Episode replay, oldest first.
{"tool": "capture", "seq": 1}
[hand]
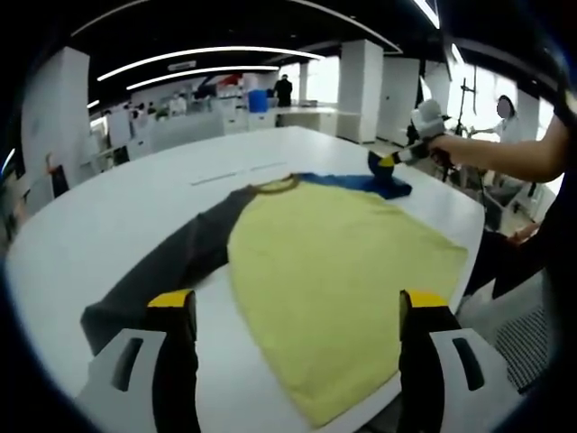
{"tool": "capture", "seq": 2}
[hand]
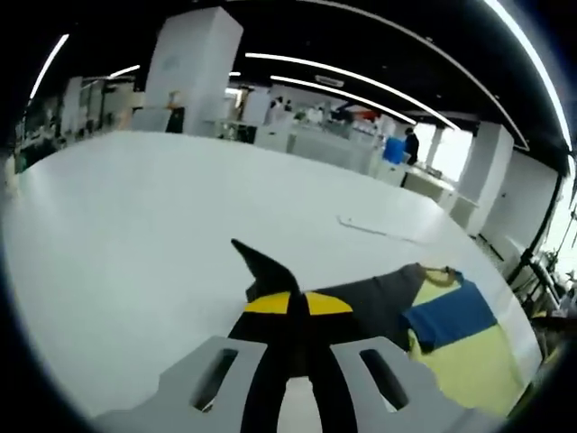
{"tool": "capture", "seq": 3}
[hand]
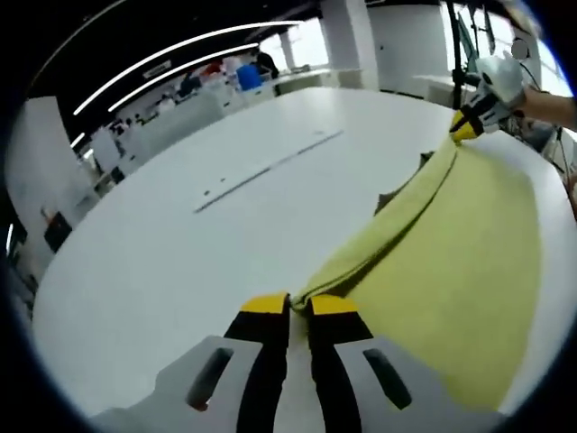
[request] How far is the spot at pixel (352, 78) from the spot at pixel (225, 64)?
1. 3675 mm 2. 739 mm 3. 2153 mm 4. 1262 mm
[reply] 1
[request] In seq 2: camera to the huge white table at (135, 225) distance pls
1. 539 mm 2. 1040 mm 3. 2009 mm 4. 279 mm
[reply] 4
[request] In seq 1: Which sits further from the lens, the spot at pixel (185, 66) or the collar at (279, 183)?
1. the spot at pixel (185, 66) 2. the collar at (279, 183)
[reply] 1
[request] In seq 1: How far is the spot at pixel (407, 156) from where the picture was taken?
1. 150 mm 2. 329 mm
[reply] 2
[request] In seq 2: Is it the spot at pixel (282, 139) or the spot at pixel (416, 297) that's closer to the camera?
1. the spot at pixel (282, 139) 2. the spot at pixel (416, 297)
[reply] 2
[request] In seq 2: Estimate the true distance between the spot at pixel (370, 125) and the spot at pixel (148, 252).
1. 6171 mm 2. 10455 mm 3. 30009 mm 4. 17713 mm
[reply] 1
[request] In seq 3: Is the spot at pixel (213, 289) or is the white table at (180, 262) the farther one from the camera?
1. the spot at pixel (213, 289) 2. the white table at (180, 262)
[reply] 2
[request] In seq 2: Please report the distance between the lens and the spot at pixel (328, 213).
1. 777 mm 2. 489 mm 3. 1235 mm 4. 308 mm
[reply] 2
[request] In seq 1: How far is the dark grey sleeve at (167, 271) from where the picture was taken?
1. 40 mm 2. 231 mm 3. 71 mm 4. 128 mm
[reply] 2
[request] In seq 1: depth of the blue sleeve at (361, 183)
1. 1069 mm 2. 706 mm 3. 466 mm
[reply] 3
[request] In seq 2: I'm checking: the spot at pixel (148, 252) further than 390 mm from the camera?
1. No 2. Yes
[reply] 1
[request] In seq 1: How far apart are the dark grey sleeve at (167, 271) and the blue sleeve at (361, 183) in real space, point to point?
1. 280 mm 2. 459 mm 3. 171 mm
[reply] 2
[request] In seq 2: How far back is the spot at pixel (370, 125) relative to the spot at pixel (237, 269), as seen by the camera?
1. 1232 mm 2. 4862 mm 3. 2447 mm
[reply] 2
